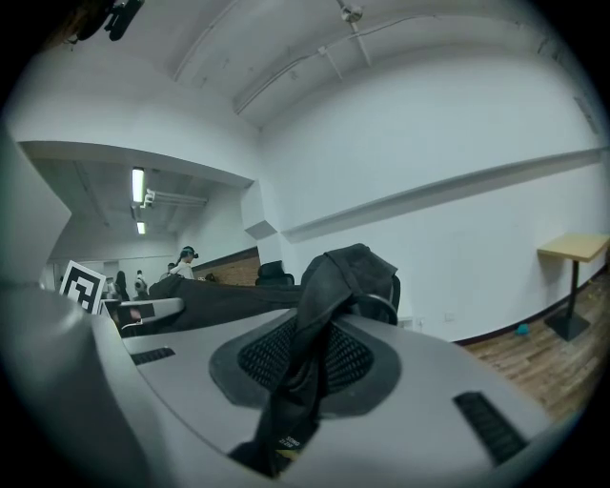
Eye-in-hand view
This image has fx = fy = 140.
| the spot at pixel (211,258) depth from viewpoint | 2729 millimeters |
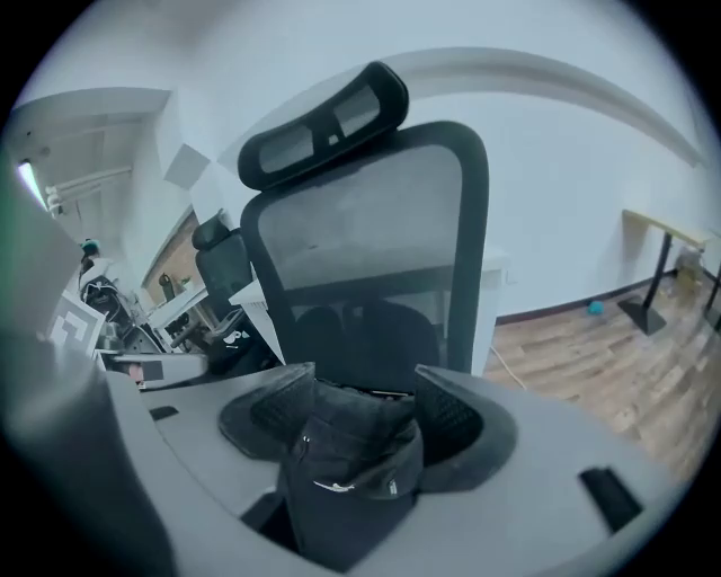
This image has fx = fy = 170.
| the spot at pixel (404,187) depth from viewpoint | 258 millimeters |
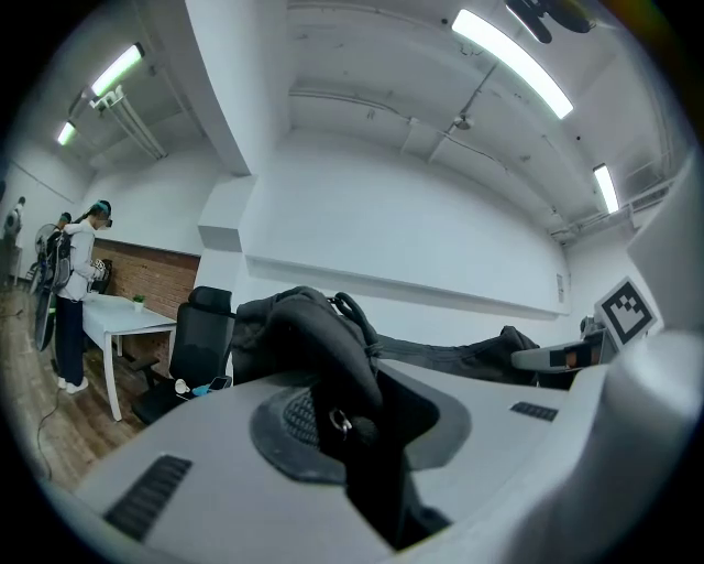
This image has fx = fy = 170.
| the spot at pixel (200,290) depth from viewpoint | 943 millimeters |
